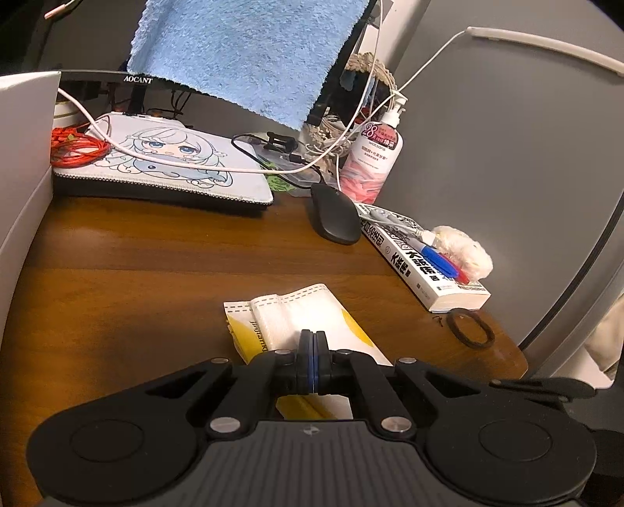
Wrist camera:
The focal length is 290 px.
The surface at (440, 267) is more remote from the camera than the surface at (252, 291) by 3.9 in.
Looking through the camera, the surface at (348, 293) is about 9.5 in away.
Of the surface at (148, 280) and the surface at (506, 194), nearest the camera position is the surface at (148, 280).
The camera sees the surface at (217, 121) at a depth of 16.7 in.
